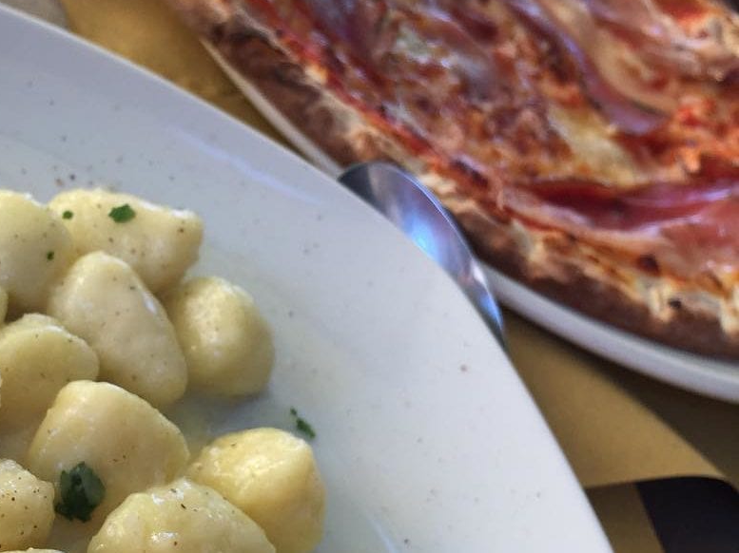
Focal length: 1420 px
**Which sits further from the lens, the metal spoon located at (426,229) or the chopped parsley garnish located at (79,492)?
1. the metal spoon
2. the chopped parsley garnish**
1. the metal spoon

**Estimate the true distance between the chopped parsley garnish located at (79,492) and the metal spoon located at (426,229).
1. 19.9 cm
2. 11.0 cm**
2. 11.0 cm

